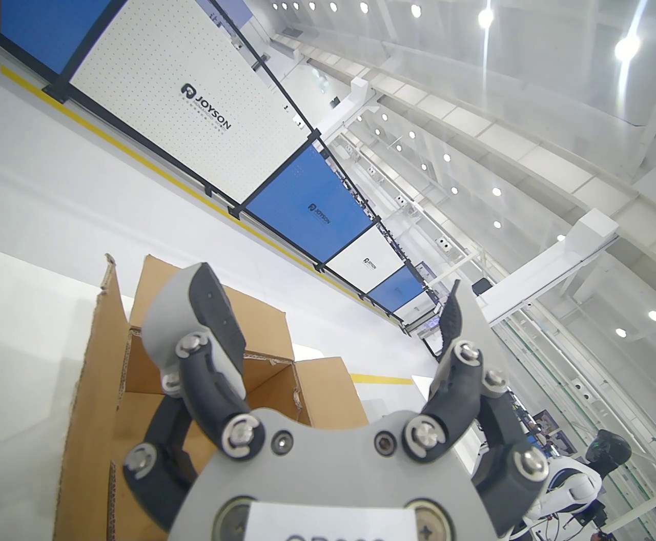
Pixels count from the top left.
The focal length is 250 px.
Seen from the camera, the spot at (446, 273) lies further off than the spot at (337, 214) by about 4.4 m.
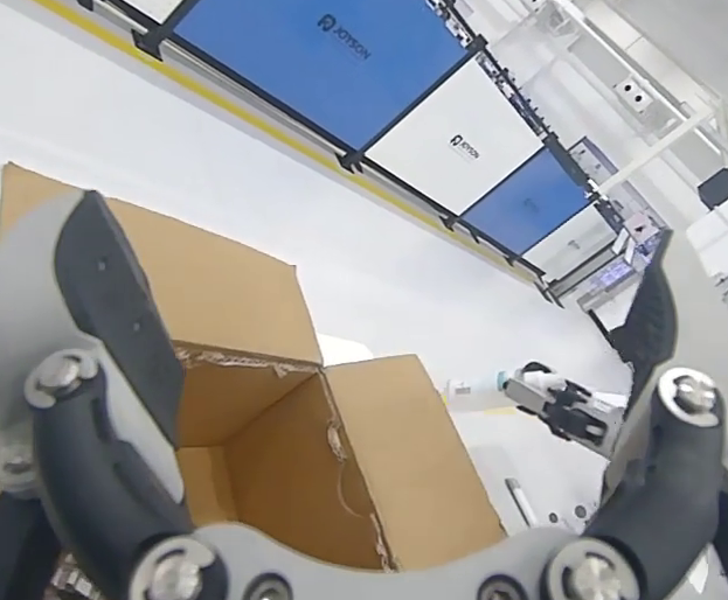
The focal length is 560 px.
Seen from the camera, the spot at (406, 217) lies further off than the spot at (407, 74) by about 0.9 m.
